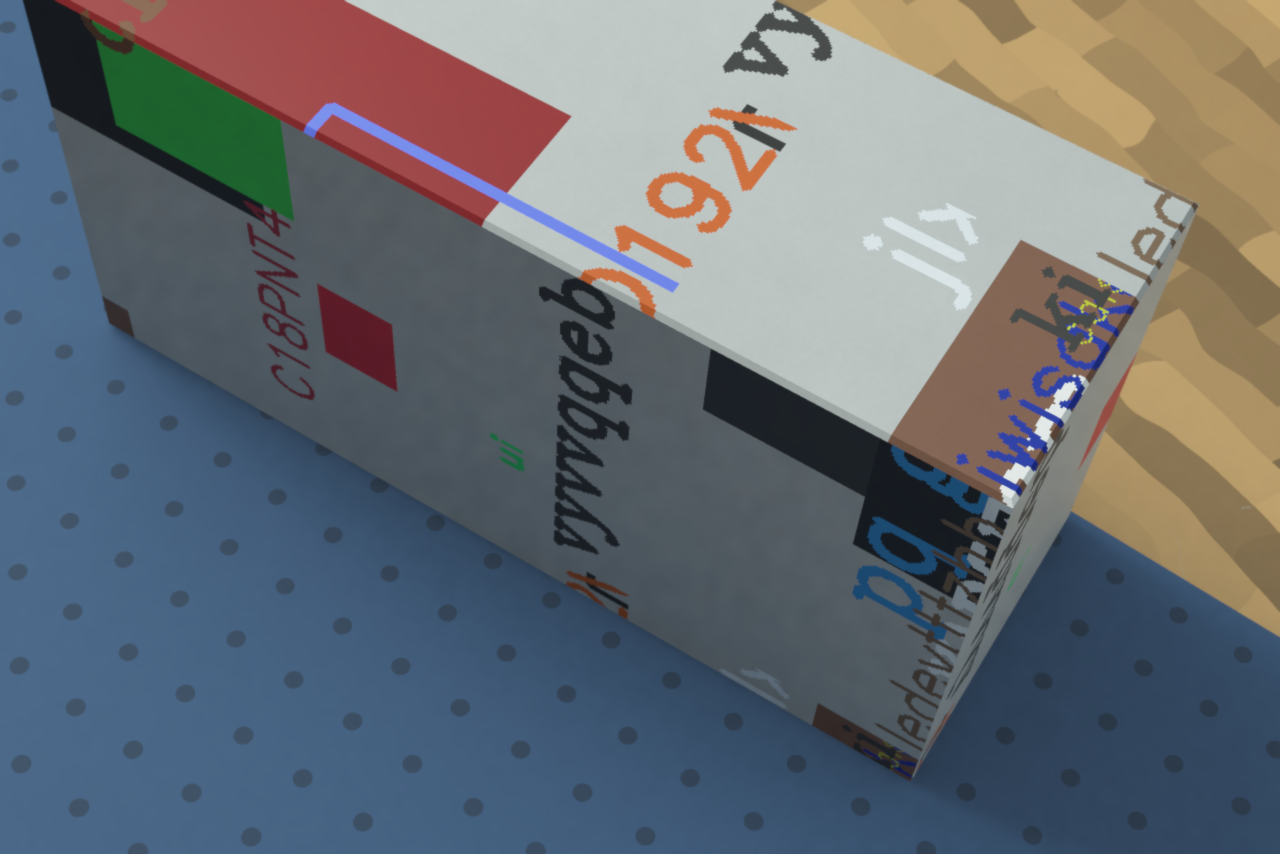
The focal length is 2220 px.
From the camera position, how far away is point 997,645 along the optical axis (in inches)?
15.33

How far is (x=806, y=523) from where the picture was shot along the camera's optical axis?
0.329 m

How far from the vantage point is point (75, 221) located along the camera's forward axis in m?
0.429

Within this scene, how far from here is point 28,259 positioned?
16.68 inches

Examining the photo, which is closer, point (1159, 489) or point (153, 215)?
point (153, 215)

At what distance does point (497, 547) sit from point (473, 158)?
0.094 meters

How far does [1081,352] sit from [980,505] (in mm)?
28

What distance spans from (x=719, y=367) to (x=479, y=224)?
4.1cm

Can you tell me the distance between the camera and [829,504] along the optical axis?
0.322m

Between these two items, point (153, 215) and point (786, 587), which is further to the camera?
point (153, 215)

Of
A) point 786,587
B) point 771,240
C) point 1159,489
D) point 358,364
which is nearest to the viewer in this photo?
point 771,240

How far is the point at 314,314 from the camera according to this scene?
14.45 inches

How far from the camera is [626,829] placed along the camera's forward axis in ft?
1.206

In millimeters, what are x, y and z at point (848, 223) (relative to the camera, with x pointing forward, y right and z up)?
(320, 30, 29)

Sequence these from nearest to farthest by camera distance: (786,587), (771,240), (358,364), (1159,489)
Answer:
1. (771,240)
2. (786,587)
3. (358,364)
4. (1159,489)

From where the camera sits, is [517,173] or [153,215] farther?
[153,215]

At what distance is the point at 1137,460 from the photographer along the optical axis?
1.350 feet

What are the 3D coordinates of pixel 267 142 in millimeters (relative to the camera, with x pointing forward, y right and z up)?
(334, -56, 43)

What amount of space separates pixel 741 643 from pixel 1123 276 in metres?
0.094

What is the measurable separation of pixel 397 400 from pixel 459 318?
3.7 cm

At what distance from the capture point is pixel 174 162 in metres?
0.354

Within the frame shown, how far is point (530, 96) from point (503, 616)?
101 mm

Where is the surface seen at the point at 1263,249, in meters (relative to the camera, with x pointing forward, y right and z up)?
(0.440, 0.123, 0.035)
